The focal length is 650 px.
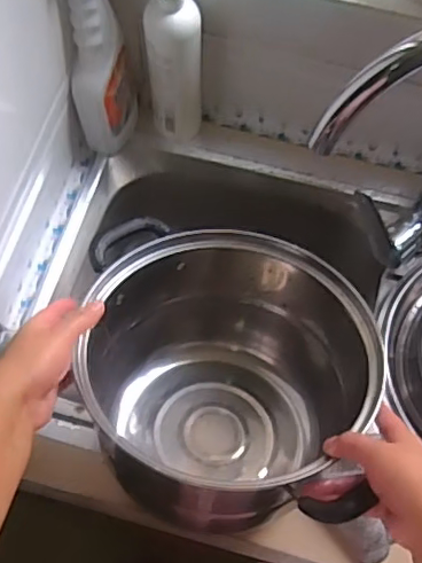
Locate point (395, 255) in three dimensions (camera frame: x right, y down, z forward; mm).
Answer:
(206, -27, 745)

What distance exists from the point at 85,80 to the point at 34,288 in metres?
0.243

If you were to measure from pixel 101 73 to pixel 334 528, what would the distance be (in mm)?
563

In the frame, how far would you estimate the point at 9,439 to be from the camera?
0.452 metres

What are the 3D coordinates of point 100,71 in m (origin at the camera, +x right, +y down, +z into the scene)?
(-0.125, -0.232, 0.778)

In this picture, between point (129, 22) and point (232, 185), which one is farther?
point (232, 185)

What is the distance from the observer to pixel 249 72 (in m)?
0.873

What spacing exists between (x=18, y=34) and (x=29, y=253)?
25.7cm

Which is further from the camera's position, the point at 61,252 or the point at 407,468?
the point at 61,252

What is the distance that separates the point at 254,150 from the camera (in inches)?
34.80

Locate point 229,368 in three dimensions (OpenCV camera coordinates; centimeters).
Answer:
(2.1, 9.9, 72.3)

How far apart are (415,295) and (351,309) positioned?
19.5cm

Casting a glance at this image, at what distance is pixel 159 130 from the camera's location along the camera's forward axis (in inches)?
34.46

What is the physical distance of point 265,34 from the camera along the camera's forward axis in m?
0.848

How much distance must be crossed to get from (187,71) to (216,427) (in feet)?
1.321

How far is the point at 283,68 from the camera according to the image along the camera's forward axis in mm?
864

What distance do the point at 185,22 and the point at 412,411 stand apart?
0.498 metres

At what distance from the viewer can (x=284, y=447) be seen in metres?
0.700

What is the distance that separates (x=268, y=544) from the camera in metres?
0.659

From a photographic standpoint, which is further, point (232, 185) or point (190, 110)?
point (232, 185)

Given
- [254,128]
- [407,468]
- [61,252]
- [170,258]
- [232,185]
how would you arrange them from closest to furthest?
[407,468] → [170,258] → [61,252] → [254,128] → [232,185]

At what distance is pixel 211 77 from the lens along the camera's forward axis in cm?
88.0

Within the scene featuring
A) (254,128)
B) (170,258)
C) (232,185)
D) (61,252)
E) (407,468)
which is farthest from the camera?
(232,185)
